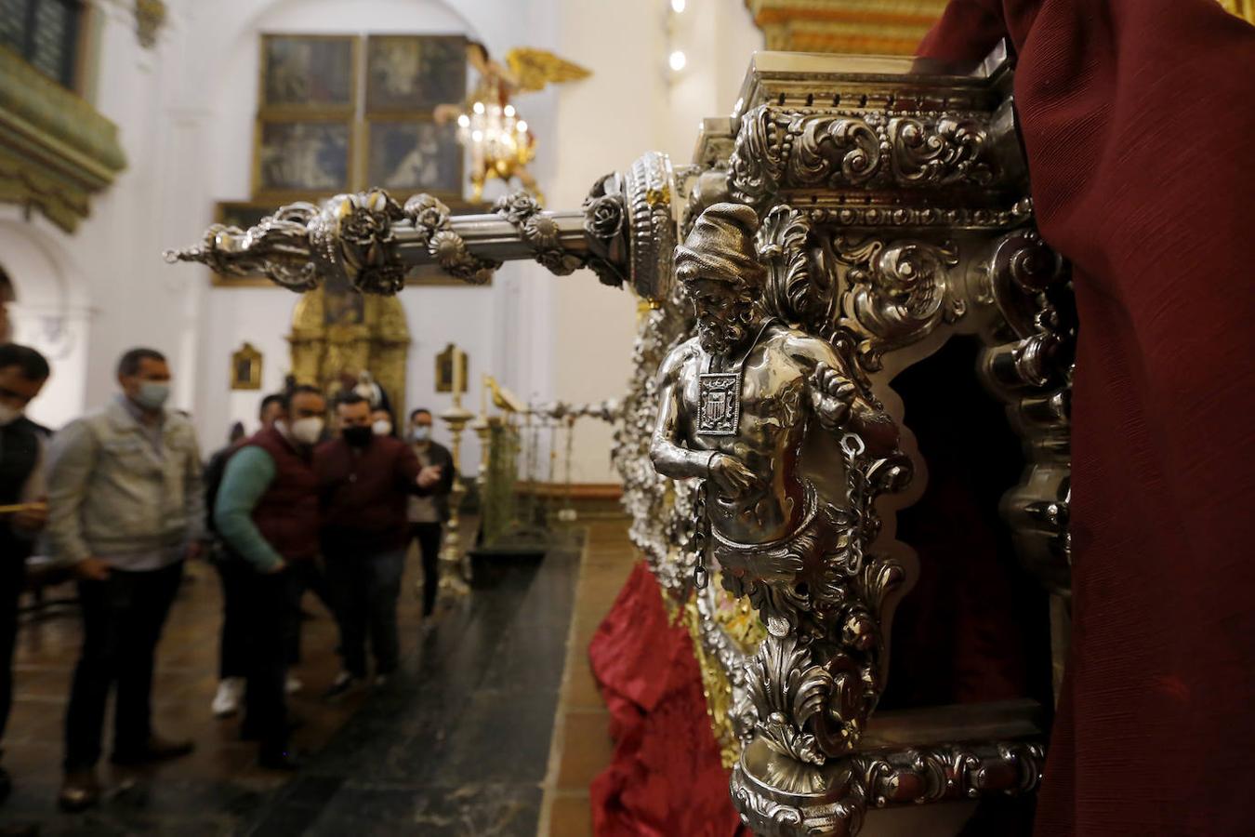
Estimate depth: the black trousers at pixel (118, 661). In centimetres, please. Answer in JSON.
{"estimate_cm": 283.6}
Depth of the man wearing face mask at pixel (123, 560) from the viewer? In centimetres, please. Answer in JSON.
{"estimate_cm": 277.6}
How far away does the surface at (1238, 162) sit from the point where this was shot? In centimetres, please. Answer in JSON.
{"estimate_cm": 98.7}
what is the distance from camera to the surface at (849, 247) minus the distance to the surface at (1134, 245)
In centimetres, please. Answer in JSON.
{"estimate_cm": 22.7}
Please give distance of the surface at (1149, 179) from the man wearing face mask at pixel (123, 560). In centimetres, please. Answer in JSON.
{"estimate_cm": 316.2}
